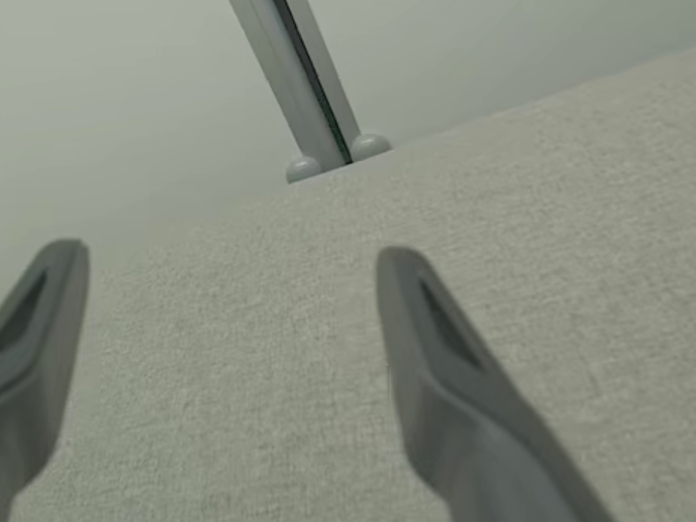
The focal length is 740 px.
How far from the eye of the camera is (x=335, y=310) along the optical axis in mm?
319

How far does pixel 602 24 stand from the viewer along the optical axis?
66.9 cm

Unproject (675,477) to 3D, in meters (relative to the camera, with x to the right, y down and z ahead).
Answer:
(0.087, 0.058, 0.214)

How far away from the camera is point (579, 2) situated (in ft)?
2.158

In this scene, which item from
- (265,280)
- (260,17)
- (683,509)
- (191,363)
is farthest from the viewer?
(260,17)

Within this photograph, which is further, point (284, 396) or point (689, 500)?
point (284, 396)

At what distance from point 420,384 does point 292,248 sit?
0.295 m

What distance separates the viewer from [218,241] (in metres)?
0.422

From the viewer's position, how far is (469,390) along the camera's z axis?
0.083 m

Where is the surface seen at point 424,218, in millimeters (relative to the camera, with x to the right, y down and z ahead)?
(35, -20, 356)

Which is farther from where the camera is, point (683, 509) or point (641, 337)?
point (641, 337)

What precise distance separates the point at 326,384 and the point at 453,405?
20.6cm

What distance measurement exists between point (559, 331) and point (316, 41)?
48.0 centimetres

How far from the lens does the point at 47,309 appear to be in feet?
0.290

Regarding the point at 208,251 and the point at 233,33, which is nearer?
the point at 208,251

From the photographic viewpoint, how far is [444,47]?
0.682 m

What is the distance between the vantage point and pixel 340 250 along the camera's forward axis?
358 mm

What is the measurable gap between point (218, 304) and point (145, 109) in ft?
1.385

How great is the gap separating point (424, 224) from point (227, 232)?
0.426 feet

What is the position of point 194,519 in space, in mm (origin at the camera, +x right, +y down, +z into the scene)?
(-53, 89, 253)

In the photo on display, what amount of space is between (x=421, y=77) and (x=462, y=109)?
0.051m

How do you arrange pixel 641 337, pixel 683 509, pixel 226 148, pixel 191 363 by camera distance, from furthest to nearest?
pixel 226 148 → pixel 191 363 → pixel 641 337 → pixel 683 509

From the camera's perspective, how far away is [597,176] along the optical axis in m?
0.338
